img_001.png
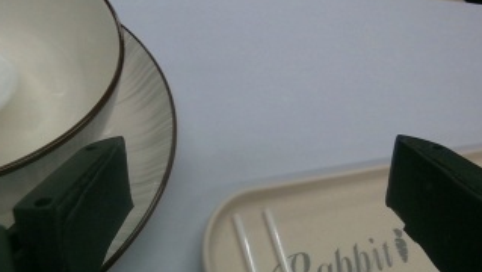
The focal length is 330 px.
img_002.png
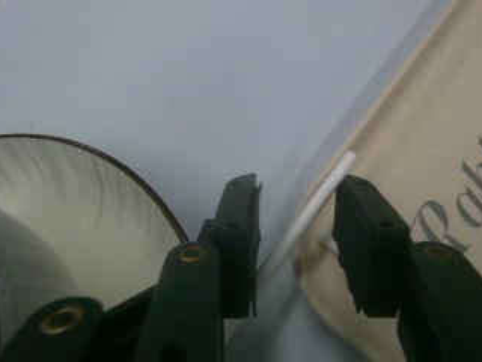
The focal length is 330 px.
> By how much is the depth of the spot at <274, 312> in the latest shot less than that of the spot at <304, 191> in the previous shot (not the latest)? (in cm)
7.6cm
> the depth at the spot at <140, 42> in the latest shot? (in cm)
18.4cm
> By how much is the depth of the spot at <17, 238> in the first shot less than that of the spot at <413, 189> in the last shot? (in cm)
6.2cm
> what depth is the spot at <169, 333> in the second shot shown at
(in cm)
5.0cm
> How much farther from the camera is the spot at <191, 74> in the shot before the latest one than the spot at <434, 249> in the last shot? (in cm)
16.2cm
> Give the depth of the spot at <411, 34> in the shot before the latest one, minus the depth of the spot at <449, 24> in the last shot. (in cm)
24.2cm
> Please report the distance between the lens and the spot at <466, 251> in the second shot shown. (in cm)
11.1cm
